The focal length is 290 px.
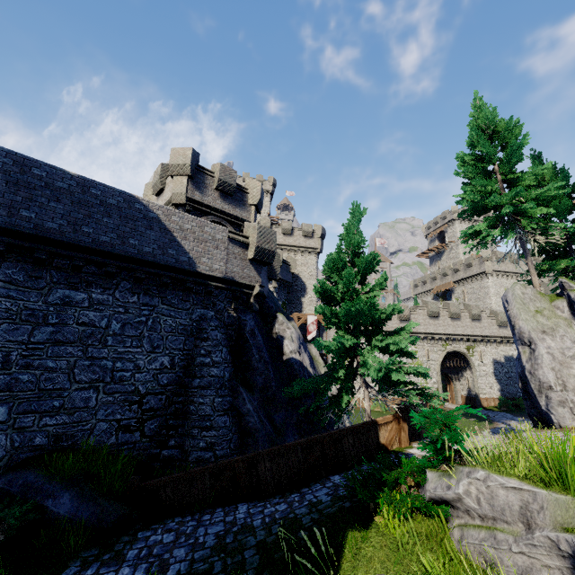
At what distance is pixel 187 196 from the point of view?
57.5 ft

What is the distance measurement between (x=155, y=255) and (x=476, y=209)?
1852 centimetres

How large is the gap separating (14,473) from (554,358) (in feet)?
61.0

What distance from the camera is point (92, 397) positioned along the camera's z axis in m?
9.80

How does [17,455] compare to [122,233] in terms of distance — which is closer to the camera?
[17,455]

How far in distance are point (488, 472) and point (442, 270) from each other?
199 feet

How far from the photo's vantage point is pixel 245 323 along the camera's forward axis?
552 inches

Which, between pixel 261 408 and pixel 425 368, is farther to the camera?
pixel 261 408

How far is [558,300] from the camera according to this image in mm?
13031

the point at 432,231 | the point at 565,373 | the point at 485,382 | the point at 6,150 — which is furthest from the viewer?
the point at 432,231

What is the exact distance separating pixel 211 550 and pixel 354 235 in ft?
37.1

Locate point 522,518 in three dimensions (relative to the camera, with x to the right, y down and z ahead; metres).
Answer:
(3.35, 3.30, 4.10)

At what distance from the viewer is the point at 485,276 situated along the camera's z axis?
49062 millimetres

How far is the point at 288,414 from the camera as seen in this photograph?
13289mm

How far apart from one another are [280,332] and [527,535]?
12.2 meters

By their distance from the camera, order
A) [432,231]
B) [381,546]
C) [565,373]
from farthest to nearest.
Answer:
[432,231]
[565,373]
[381,546]

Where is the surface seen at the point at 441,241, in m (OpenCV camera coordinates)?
(36.98, -11.10, 69.00)

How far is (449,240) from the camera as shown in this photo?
6519 centimetres

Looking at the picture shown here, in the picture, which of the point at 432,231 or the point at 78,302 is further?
the point at 432,231

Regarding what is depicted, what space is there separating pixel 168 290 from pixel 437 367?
107ft

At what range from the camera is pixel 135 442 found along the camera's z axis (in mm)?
10422

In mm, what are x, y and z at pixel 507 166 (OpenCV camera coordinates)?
(12201, -6712, 15969)

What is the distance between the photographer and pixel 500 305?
47344 mm
